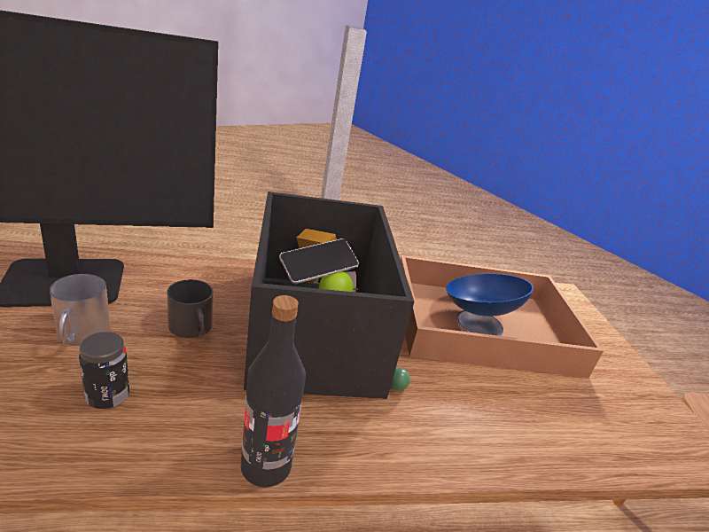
| measured depth of the monitor at <100, 139> (centimetres) | 90.0 |
| measured depth of the bowl at <489, 293> (centimetres) | 119.8 |
| measured depth of the phone at <318, 261> (centimetres) | 97.8 |
| measured depth of the spot at <565, 307> (centimetres) | 116.7 |
| measured depth of the mug at <190, 314> (centimetres) | 92.1 |
| measured depth of the spot at <462, 523> (centimetres) | 137.6 |
